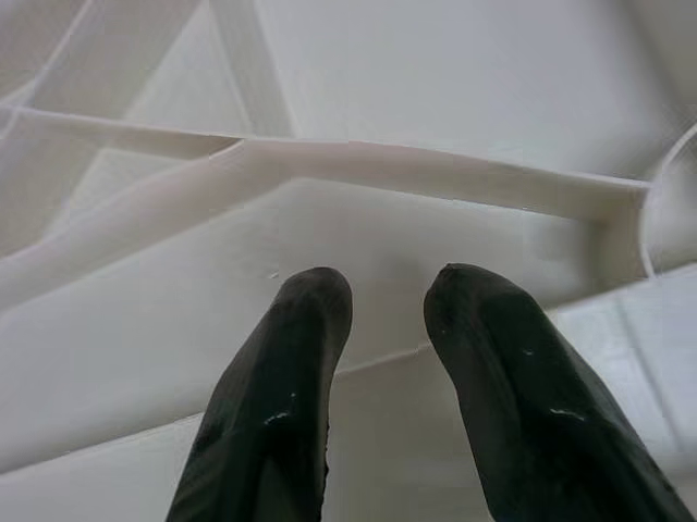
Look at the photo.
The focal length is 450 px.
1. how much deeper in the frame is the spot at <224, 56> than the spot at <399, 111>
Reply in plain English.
The depth gap between the spot at <399, 111> and the farther spot at <224, 56> is 2.7 centimetres.
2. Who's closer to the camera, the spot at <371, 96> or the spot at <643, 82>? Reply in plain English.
Of the spot at <371, 96> and the spot at <643, 82>, the shallower in depth is the spot at <643, 82>.
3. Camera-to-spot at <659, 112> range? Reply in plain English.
The range from the camera to the spot at <659, 112> is 11.7 centimetres.
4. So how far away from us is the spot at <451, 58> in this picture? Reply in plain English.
The estimated depth of the spot at <451, 58> from the camera is 14.1 centimetres.
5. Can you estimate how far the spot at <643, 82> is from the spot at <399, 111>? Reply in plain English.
The estimated distance from the spot at <643, 82> to the spot at <399, 111> is 6.9 centimetres.
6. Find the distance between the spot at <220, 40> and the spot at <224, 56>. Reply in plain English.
The distance separating the spot at <220, 40> and the spot at <224, 56> is roughly 0.8 centimetres.
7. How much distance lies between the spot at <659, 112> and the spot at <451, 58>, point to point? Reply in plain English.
The direct distance between the spot at <659, 112> and the spot at <451, 58> works out to 6.2 centimetres.
